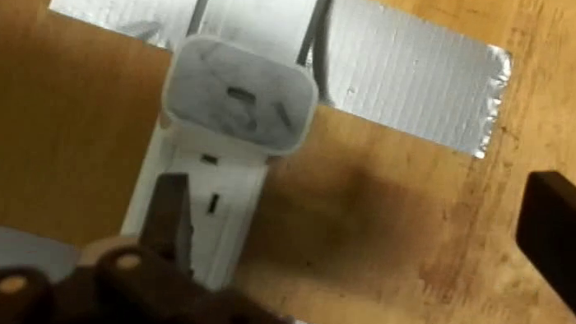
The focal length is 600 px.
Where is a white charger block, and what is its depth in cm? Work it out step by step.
Position in the image: (240, 98)
Opposite edges: (167, 77), (309, 127)
Apparent size = √((309 - 167)² + (127 - 77)²) = 151 px
True size ≈ 4.2 cm
Depth = focal length × true size / apparent size = 600 × 4.2 / 151 = 16.7 cm
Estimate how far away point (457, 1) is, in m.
0.25
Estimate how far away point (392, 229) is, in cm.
25.5
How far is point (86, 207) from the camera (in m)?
0.23
